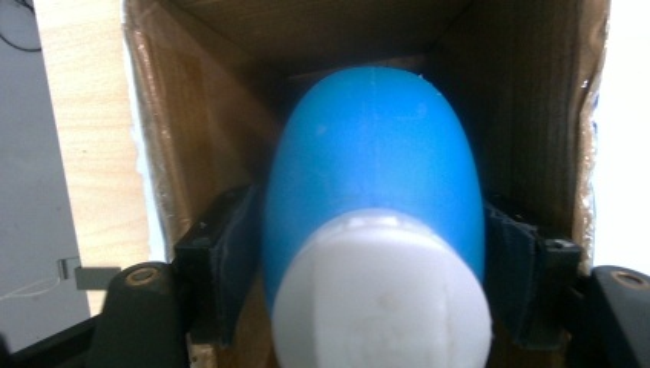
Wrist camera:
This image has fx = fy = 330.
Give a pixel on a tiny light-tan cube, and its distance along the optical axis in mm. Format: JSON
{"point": null, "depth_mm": null}
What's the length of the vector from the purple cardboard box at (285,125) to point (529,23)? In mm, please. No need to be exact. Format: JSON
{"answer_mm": null}
